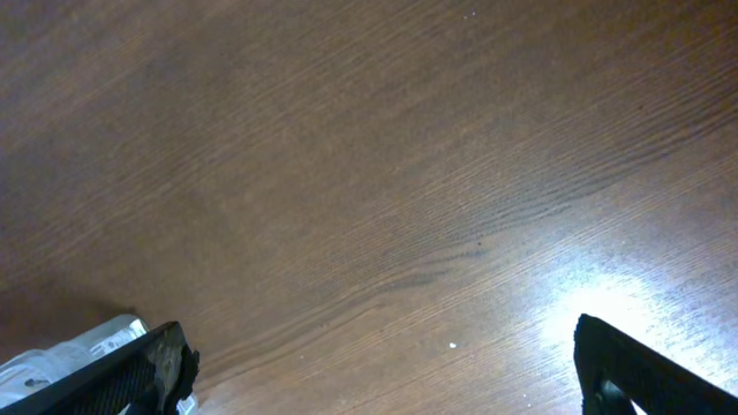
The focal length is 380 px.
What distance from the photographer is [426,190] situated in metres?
0.30

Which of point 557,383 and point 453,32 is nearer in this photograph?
point 453,32

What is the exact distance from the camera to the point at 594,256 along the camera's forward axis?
11.89 inches

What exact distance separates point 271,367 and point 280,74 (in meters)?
0.25

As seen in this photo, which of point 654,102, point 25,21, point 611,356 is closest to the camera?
point 611,356

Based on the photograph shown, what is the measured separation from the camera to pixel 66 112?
0.32m

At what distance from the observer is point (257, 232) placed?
0.32 metres

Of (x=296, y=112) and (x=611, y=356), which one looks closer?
(x=611, y=356)

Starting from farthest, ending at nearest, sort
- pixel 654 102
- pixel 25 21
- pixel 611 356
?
1. pixel 25 21
2. pixel 654 102
3. pixel 611 356

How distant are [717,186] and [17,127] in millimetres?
578

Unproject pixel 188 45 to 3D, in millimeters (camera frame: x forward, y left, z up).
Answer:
(302, 144, 131)

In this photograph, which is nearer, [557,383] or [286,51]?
[286,51]

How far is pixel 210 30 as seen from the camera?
299 millimetres

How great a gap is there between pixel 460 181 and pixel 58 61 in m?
0.35

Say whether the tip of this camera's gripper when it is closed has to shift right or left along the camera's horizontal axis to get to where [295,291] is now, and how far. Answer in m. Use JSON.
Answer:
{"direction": "left", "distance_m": 0.060}

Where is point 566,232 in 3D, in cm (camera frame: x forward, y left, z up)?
(30.1, -16.3, -2.1)

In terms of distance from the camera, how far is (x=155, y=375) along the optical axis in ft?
0.26

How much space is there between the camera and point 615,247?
0.985ft

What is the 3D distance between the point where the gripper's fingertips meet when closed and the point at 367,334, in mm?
240

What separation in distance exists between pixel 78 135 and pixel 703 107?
19.88 inches

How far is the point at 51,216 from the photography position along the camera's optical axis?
1.073 ft

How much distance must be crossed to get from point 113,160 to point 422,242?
272mm

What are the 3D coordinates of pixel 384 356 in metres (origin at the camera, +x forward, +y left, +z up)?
(0.324, -0.016, -0.131)

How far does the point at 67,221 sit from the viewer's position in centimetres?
32.7

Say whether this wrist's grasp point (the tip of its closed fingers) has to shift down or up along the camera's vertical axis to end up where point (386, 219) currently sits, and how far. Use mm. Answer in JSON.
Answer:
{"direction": "up", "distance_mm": 24}

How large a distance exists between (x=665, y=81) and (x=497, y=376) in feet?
0.89

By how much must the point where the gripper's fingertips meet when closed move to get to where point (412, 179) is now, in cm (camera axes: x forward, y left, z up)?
(20.9, -3.8, 5.7)
